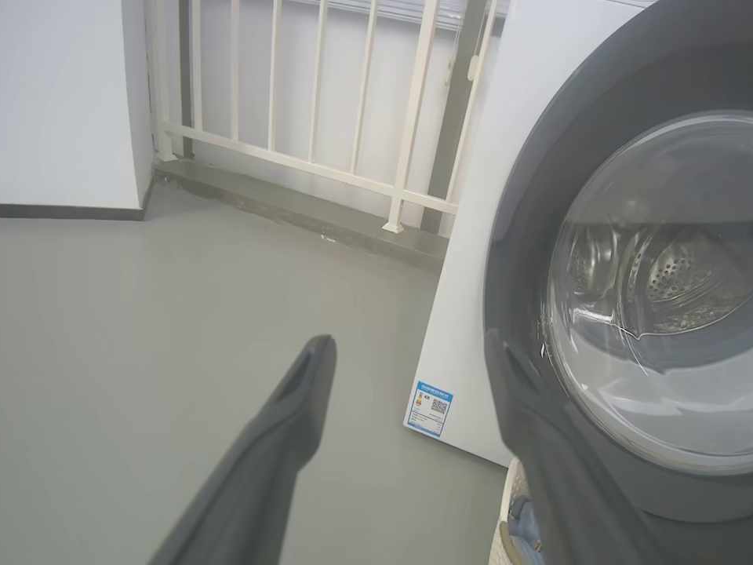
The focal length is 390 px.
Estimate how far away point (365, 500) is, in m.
0.58
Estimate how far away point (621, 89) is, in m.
0.39
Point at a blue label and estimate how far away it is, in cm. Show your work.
Pixel: (428, 408)
Edge pixels: (410, 404), (446, 415)
Span in the image = sqrt((446 - 410)^2 + (415 - 404)^2) = 38 px
Real span ≈ 6.4 cm
Distance = focal length * real span / span in the image = 390 * 6.4 / 38 = 65.7 cm
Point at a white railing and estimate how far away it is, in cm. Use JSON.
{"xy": [311, 118], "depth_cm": 132.4}
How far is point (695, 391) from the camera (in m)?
0.52
